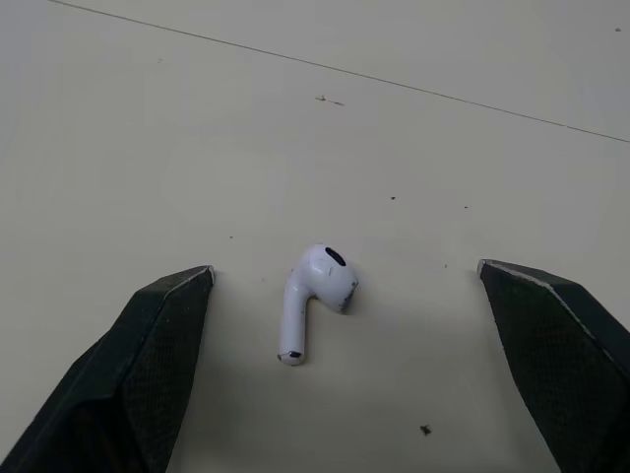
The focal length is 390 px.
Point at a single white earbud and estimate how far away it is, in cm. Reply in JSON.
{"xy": [318, 272], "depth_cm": 10.5}
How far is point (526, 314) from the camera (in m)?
0.080
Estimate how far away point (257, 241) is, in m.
0.115
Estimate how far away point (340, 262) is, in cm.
10.8
